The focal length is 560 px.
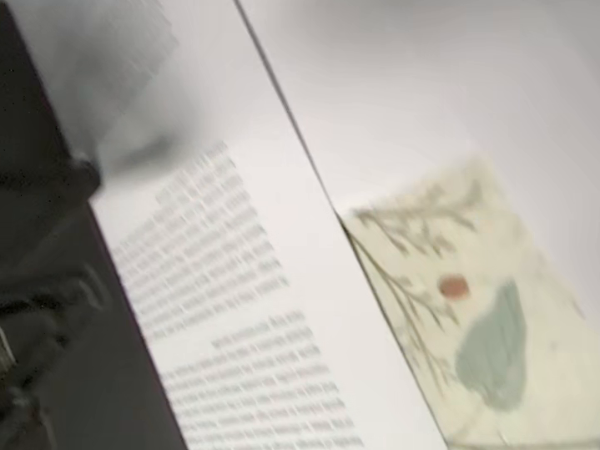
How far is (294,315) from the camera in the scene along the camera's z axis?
0.600ft

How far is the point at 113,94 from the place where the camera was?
0.718 feet

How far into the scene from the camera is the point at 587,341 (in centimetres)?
11.7

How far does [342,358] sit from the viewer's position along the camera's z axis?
0.571 ft

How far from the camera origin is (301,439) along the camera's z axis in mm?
203

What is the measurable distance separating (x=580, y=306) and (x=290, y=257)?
8.5 cm

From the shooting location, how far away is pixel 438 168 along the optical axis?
0.127m

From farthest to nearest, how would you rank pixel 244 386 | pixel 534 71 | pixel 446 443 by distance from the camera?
pixel 244 386 > pixel 446 443 > pixel 534 71

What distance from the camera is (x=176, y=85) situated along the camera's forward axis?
18.8 cm

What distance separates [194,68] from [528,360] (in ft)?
0.404

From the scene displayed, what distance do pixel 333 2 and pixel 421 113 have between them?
0.034 m

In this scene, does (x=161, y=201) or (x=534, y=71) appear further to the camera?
(x=161, y=201)

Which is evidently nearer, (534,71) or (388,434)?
(534,71)

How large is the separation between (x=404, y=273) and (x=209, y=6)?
0.092m

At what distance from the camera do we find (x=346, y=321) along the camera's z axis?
0.167 m

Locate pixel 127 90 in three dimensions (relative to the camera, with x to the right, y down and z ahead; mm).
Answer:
(-65, -48, 211)

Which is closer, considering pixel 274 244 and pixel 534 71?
pixel 534 71

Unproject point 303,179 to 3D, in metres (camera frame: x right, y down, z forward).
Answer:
(0.001, -0.013, 0.160)

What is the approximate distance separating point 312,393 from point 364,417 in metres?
0.021

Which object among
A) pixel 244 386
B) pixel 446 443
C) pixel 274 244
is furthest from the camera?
pixel 244 386

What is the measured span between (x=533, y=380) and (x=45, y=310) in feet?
0.424

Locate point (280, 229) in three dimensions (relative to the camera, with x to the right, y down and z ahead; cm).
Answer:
(-0.6, 0.0, 17.4)

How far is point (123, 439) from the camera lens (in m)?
0.319
